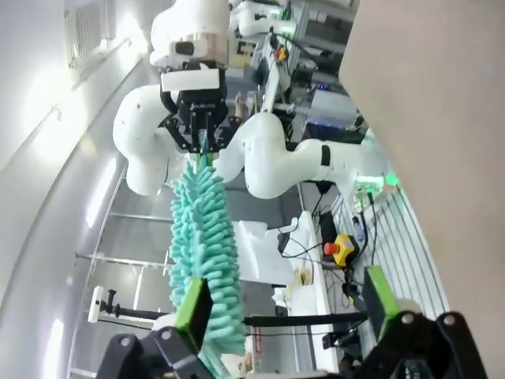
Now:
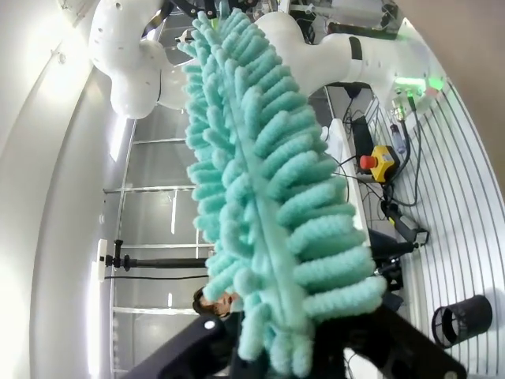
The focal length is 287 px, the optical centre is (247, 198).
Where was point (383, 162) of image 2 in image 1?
[344, 248]
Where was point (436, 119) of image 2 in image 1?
[391, 210]
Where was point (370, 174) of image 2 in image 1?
[333, 261]
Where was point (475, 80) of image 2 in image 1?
[420, 177]
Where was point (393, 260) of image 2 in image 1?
[351, 330]
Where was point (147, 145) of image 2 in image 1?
[122, 218]
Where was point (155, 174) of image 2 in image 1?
[126, 247]
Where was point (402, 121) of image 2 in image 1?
[361, 213]
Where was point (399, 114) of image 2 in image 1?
[359, 207]
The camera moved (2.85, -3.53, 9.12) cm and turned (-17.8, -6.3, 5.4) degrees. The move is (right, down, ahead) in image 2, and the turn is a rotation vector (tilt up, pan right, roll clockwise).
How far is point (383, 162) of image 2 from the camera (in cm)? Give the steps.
Same point in image 1: (344, 248)
Lens distortion: too large to triangulate
Depth by eye ≈ 57.6 cm
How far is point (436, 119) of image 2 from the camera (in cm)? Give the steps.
Same point in image 1: (391, 210)
Lens distortion: too large to triangulate
Depth by eye ≈ 43.4 cm
